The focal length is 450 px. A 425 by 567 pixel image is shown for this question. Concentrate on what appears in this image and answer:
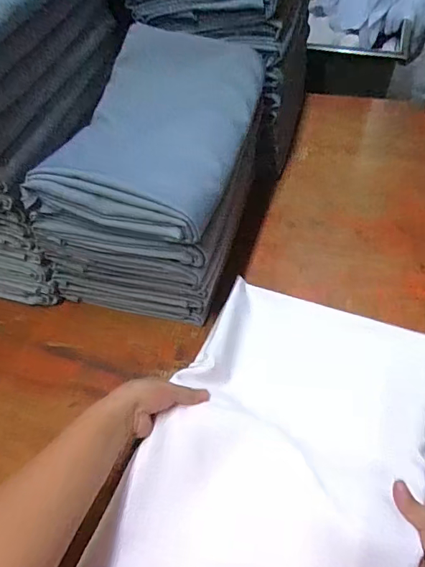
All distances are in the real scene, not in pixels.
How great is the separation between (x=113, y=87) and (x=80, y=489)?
1.962 ft

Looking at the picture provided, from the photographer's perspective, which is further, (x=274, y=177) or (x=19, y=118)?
(x=274, y=177)

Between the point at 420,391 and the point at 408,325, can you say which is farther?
the point at 408,325

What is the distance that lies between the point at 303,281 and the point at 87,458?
0.466 metres

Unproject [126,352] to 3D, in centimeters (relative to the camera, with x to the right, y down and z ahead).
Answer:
(-13.3, 10.6, 69.0)

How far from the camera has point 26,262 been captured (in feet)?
2.247

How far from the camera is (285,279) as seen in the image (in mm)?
765

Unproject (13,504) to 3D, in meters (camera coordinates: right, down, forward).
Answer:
(-0.163, 0.181, 0.364)

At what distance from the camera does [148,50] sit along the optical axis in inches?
28.72

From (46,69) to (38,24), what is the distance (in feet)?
0.183

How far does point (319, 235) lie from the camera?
832 mm

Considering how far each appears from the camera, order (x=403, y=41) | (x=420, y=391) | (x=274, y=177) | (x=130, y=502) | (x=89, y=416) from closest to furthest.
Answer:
1. (x=89, y=416)
2. (x=130, y=502)
3. (x=420, y=391)
4. (x=274, y=177)
5. (x=403, y=41)

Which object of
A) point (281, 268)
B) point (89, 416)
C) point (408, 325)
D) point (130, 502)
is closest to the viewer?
point (89, 416)

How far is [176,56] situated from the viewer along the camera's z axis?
0.715 metres

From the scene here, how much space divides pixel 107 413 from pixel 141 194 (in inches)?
9.76

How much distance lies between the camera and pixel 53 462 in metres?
0.405

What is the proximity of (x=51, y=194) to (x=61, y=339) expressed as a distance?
25.0cm

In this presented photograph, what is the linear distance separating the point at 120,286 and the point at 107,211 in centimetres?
16.6

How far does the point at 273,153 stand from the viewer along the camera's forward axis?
88.3 centimetres

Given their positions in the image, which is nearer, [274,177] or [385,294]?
[385,294]

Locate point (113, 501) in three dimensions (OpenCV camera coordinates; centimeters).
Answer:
(-11.2, 24.8, 50.6)

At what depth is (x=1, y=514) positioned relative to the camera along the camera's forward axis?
1.163 feet

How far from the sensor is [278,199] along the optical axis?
35.54 inches
